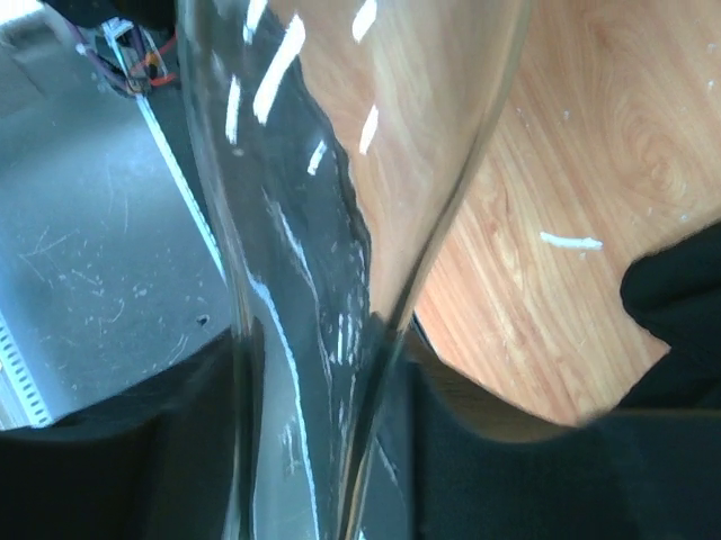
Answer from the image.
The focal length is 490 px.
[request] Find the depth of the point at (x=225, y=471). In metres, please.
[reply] approx. 0.112 metres
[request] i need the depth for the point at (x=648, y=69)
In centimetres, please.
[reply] approx. 26.1 centimetres
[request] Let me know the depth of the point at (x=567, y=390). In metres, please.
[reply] approx. 0.312 metres
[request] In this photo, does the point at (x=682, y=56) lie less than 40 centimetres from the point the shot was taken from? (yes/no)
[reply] yes
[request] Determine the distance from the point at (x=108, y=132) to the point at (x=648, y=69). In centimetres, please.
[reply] approx. 41.4 centimetres
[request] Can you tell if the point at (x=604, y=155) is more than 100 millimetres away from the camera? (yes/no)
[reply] yes
